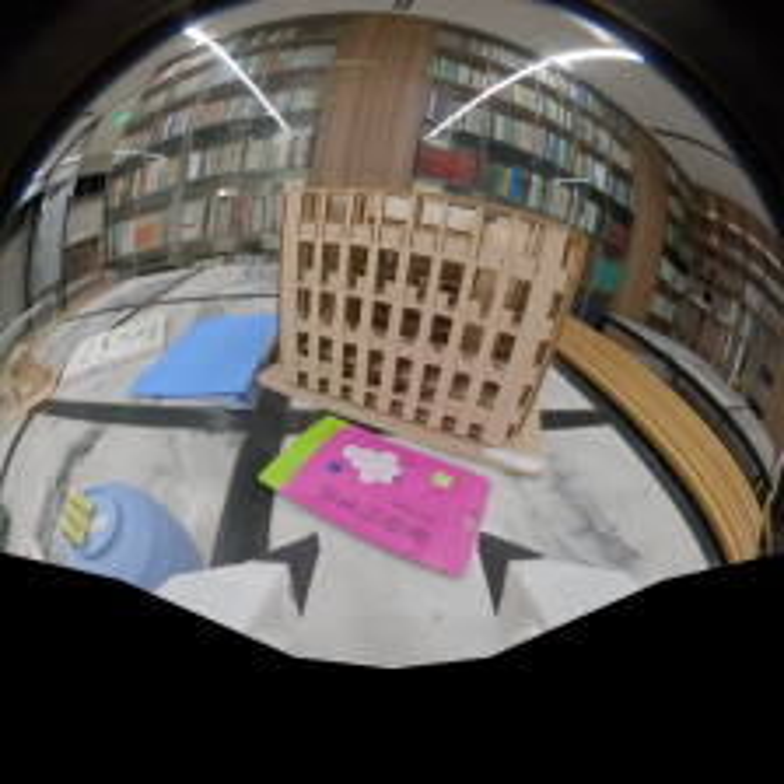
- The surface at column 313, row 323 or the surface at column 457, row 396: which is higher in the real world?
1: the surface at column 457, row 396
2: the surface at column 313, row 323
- 2
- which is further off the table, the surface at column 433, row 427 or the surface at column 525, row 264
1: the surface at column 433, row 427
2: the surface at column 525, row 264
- 2
